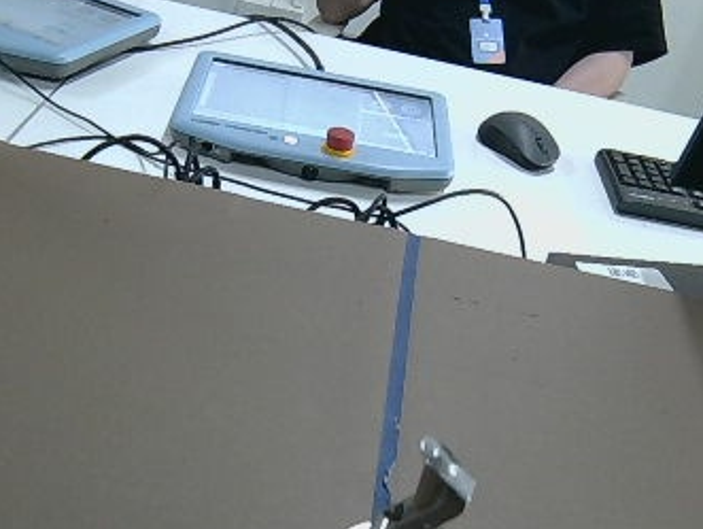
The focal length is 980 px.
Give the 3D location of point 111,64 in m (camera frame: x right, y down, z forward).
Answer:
(-0.279, -0.231, 1.160)

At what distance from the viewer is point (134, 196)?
0.719 metres

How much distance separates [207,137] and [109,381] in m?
0.499

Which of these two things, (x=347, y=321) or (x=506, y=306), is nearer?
(x=347, y=321)

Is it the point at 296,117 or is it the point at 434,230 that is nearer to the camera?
the point at 434,230

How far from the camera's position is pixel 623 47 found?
5.754 ft

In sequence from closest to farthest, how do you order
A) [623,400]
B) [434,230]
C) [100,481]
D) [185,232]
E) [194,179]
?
[100,481] < [623,400] < [185,232] < [194,179] < [434,230]

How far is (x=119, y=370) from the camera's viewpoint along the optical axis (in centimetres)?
55.2

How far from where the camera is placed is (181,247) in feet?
2.211

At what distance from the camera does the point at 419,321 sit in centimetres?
65.6

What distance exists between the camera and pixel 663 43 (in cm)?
178.1

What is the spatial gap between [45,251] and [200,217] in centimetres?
11.9

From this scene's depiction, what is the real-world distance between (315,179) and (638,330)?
1.359 ft

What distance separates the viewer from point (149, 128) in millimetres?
1043

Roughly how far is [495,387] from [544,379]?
1.55 inches

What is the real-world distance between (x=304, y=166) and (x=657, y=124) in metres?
0.590

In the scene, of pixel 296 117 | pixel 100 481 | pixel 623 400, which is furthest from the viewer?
pixel 296 117

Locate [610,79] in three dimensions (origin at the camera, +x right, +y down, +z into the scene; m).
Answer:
(0.449, -0.319, 1.742)

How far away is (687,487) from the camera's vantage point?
565mm

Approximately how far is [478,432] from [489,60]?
118.4 centimetres

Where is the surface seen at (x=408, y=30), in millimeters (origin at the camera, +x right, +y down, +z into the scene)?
(101, -410, 1773)

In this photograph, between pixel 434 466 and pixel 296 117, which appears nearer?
pixel 434 466

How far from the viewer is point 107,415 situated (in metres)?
0.519
